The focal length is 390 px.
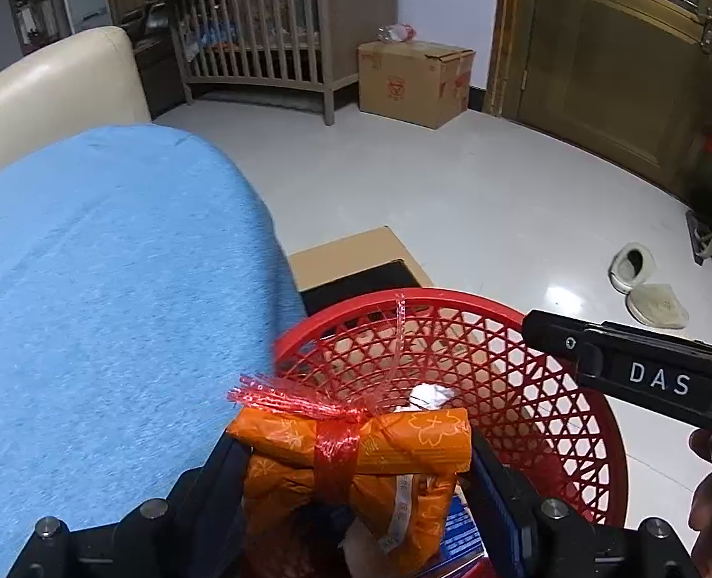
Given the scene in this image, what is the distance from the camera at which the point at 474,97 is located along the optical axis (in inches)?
74.31

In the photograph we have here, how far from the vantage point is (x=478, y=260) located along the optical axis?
1.096m

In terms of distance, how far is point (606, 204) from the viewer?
4.413 feet

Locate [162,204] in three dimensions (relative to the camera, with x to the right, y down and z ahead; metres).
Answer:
(-0.147, -0.069, 0.266)

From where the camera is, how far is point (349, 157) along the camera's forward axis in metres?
1.526

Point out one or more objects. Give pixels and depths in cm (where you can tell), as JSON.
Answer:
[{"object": "red mesh basket", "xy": [588, 425]}, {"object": "blue cloth-covered table", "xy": [57, 312], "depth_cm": 19.5}]

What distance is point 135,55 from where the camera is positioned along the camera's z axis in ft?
5.917

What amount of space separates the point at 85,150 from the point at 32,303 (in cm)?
29.2

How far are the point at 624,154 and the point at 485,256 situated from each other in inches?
50.12

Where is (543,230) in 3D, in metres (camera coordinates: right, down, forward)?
(0.643, -0.216, 1.208)

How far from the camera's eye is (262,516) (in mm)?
98

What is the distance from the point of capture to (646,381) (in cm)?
9.2

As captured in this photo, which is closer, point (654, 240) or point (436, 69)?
point (654, 240)

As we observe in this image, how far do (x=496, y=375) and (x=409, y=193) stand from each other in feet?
3.758

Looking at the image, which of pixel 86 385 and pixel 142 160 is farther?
pixel 142 160

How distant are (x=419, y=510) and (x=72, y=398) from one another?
17.7cm

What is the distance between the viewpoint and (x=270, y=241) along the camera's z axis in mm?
242

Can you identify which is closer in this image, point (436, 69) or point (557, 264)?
point (557, 264)
